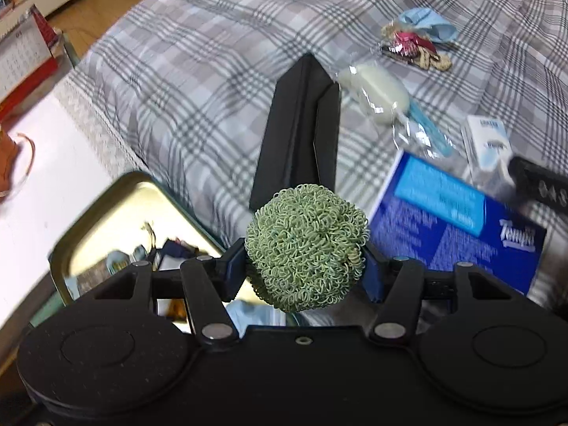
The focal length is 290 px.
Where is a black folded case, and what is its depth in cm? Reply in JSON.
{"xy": [298, 124], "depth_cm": 24.9}
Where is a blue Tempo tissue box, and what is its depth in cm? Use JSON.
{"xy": [460, 219], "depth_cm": 19.6}
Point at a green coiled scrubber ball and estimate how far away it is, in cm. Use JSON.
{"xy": [306, 248], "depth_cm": 12.0}
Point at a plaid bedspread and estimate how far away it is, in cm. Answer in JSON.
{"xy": [224, 38], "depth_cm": 38.0}
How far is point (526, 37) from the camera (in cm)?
44.3
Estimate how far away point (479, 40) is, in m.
0.420
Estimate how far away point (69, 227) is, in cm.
28.5
